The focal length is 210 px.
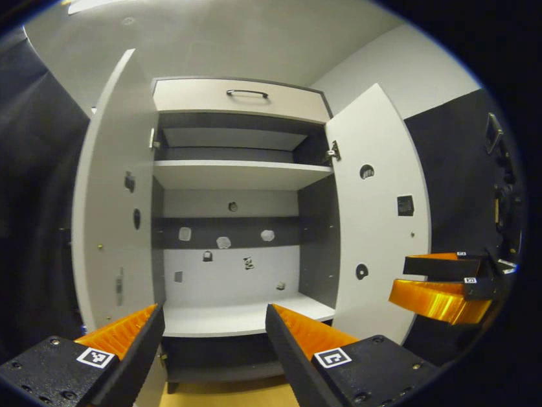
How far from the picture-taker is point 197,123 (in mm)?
511

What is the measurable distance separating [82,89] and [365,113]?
2.744m

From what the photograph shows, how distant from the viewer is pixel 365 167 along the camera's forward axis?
0.421 metres

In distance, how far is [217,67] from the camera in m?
1.669

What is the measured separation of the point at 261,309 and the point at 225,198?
45.8 cm

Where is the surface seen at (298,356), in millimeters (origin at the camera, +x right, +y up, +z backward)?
(19, -79, -72)

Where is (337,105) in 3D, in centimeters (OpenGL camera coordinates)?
(74.0, 110.3, -183.4)

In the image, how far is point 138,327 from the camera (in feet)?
0.284

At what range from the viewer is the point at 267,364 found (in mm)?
465

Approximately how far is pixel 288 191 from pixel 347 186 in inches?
13.89

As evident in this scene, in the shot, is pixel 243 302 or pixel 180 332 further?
pixel 243 302

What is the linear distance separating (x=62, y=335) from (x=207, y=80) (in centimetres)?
120.1

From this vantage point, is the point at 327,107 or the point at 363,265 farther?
the point at 327,107

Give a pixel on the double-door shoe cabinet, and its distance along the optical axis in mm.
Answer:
(242, 238), 736 mm

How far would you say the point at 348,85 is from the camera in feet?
5.232

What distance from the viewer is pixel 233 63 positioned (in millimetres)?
1653

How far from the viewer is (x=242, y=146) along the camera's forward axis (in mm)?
745

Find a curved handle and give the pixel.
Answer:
(247, 91)
